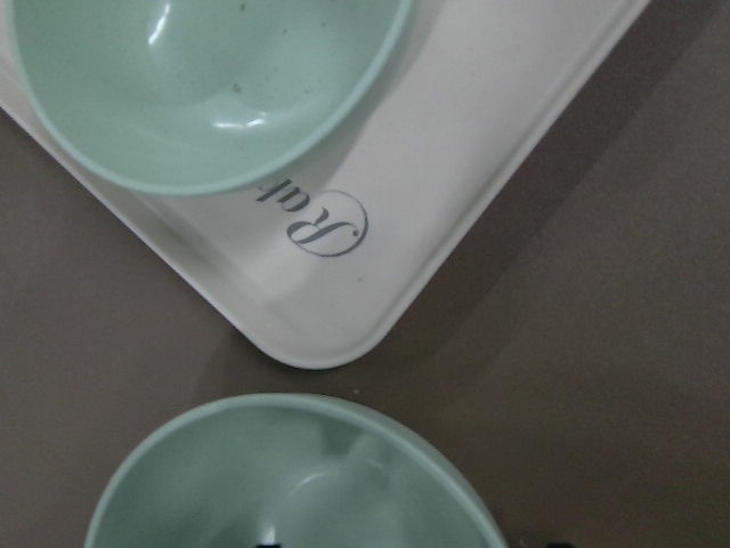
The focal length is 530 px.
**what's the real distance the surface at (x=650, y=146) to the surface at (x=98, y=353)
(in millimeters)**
224 millimeters

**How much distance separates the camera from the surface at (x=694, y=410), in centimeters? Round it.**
16 centimeters

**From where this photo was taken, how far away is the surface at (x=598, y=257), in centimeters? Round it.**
17 centimeters

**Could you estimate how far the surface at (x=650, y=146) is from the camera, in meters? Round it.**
0.17 meters

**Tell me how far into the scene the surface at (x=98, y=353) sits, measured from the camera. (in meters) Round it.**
0.22 meters

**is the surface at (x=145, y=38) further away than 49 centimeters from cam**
no

